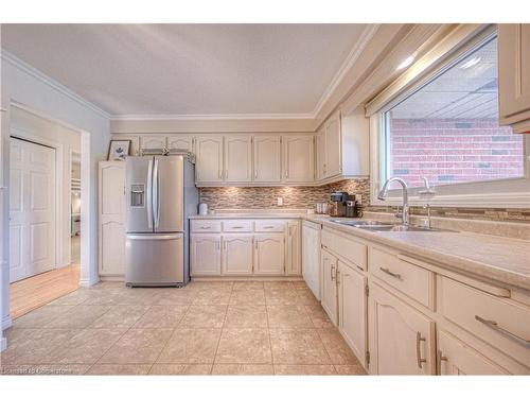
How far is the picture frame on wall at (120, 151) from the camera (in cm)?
362.7
